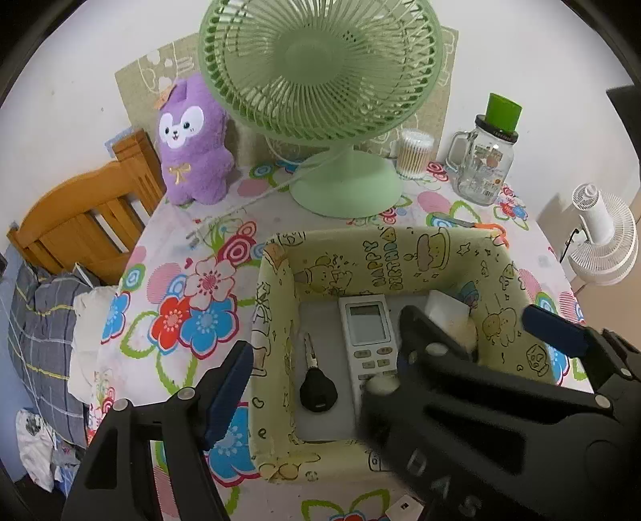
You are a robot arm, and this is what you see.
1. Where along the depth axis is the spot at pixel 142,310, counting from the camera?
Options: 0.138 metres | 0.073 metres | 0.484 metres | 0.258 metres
0.258 metres
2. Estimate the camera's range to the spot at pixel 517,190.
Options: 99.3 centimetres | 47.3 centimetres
47.3 centimetres
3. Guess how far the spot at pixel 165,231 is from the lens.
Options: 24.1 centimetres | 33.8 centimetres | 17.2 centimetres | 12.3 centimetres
33.8 centimetres
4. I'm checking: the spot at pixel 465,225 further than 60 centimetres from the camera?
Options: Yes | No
No
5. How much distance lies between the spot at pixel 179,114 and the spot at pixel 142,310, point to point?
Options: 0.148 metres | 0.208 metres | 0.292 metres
0.292 metres
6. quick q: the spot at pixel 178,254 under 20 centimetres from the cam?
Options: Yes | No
No
